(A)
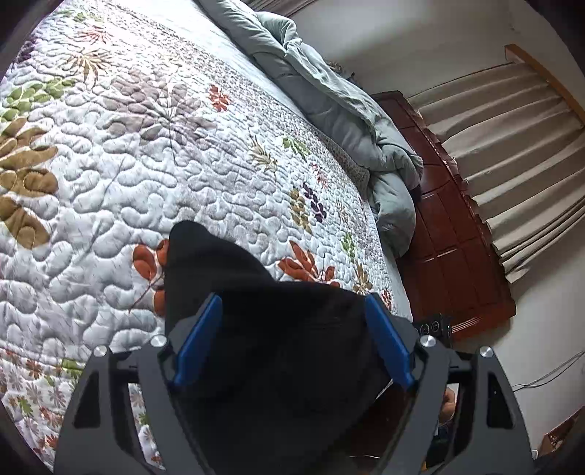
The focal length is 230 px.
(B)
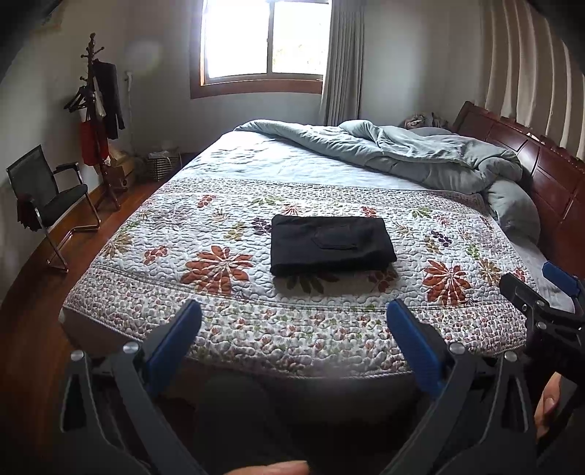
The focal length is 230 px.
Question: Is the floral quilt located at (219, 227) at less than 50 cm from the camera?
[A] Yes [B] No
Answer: B

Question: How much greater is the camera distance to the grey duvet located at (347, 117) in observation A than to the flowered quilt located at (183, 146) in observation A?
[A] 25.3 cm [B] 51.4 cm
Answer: B

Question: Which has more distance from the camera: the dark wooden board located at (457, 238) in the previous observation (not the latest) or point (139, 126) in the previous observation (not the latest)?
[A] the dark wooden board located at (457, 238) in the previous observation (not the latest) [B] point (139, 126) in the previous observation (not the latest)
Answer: A

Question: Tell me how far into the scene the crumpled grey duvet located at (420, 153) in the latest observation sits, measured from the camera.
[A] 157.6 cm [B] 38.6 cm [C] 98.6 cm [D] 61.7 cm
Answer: C

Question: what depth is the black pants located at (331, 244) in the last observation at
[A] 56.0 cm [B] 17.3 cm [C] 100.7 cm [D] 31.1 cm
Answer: A

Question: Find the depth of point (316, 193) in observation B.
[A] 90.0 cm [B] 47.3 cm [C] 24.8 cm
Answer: A

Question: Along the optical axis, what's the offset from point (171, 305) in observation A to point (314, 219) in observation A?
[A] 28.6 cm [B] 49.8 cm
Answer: A

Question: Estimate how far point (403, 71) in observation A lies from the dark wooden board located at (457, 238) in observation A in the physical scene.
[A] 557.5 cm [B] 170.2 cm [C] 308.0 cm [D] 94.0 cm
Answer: B

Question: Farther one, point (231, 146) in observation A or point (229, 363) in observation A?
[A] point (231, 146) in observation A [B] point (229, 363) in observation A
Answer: A

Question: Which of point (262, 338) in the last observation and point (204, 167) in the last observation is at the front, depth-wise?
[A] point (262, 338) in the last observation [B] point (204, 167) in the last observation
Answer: A

